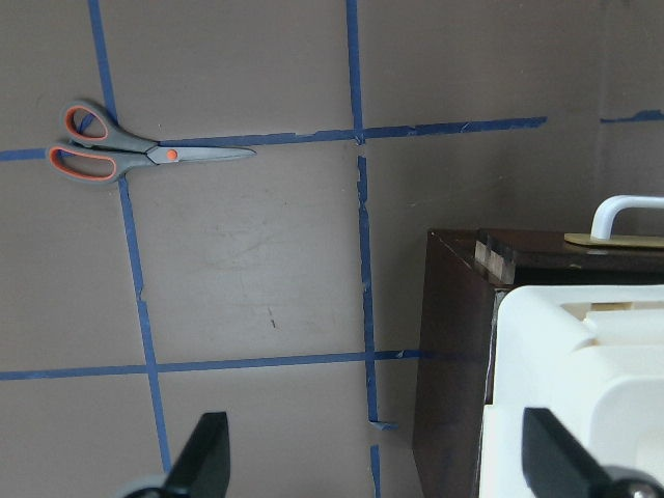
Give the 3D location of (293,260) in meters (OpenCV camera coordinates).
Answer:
(-0.045, 0.013, 0.500)

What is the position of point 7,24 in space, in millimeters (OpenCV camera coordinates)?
(-308, -210, 446)

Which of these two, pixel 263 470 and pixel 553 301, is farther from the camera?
pixel 263 470

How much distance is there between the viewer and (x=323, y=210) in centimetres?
48.8

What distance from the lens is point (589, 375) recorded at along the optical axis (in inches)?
8.59

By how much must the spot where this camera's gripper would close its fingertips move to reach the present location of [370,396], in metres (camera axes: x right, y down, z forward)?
(0.026, 0.108, 0.375)

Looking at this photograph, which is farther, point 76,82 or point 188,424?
point 188,424

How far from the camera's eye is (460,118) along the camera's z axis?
0.47 m

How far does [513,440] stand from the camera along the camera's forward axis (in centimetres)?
29.4

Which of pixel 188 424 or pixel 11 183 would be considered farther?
pixel 188 424

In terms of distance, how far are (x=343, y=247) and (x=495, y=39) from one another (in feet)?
0.81

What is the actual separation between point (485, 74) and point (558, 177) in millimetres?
128

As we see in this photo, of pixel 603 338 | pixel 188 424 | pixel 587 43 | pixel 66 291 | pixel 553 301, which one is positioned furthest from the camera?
pixel 188 424

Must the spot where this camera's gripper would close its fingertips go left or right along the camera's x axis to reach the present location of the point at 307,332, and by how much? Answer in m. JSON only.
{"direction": "left", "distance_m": 0.043}

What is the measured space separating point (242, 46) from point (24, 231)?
293 millimetres

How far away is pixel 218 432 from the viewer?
0.13 m

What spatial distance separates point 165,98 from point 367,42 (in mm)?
201

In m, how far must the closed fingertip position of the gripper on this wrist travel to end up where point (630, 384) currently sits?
0.12

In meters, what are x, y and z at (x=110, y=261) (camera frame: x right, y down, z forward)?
(-0.235, 0.014, 0.499)

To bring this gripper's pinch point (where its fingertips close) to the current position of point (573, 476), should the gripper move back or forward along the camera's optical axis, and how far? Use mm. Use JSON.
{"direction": "back", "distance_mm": 46}

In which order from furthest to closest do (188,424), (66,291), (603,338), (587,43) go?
(188,424), (66,291), (587,43), (603,338)

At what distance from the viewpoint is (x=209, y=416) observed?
5.52 inches

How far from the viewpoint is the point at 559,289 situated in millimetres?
282

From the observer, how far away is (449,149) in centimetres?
47.5

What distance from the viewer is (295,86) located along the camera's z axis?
1.510 feet

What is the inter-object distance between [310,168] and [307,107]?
0.06 m

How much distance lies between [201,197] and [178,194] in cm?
2.3
